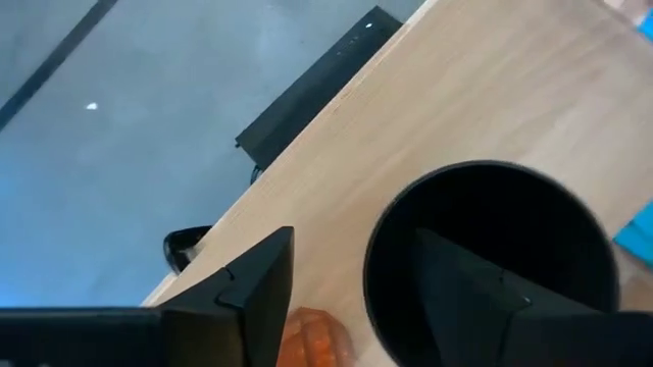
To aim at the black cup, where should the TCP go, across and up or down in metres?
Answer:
Right by 0.063 meters, up by 0.007 meters.
